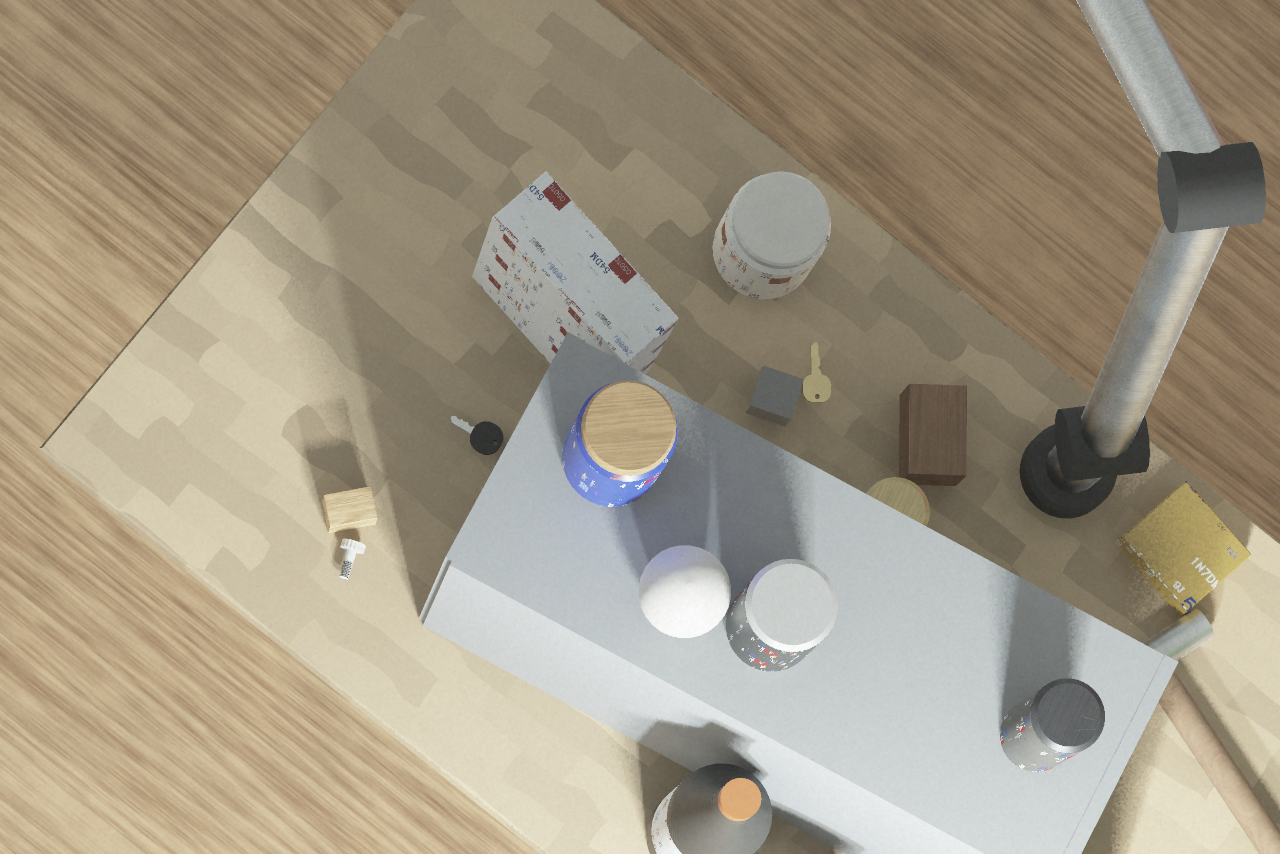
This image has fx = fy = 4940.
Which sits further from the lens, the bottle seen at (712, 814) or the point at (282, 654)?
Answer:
point at (282, 654)
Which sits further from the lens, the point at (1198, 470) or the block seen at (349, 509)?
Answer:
point at (1198, 470)
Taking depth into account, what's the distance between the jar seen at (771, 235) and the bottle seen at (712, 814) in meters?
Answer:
0.49
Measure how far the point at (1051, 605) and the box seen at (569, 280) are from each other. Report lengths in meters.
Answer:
0.44
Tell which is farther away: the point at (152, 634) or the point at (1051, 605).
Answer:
point at (152, 634)
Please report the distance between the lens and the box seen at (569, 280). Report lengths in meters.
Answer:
3.73
